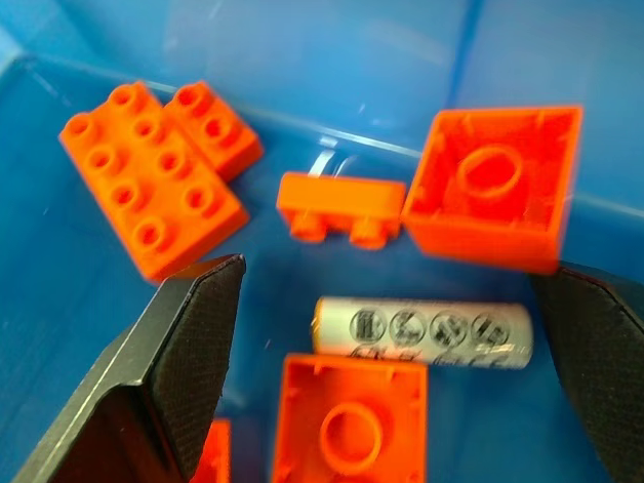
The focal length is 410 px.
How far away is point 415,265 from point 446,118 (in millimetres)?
41

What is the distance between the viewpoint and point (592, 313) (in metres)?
0.074

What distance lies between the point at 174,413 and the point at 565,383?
0.242 ft

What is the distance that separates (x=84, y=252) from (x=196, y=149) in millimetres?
48

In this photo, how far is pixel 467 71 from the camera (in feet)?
0.304

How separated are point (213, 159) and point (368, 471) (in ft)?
0.294

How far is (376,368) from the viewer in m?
0.091

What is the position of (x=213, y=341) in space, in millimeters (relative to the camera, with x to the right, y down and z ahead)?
(-21, 19, 78)

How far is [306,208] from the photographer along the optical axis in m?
0.105

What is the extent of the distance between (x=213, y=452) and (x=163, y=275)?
0.152ft

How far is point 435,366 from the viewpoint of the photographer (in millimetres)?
99

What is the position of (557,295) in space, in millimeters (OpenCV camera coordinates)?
(48, 11, 82)

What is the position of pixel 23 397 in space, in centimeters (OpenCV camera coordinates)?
(-8.6, 4.5, 11.4)

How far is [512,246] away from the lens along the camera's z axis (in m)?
0.082

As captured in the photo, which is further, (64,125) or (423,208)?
(64,125)

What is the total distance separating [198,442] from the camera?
0.069m

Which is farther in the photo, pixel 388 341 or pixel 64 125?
pixel 64 125

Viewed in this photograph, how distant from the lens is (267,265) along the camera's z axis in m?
0.115

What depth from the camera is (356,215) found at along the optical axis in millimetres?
103

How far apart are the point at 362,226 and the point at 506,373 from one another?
1.95 inches
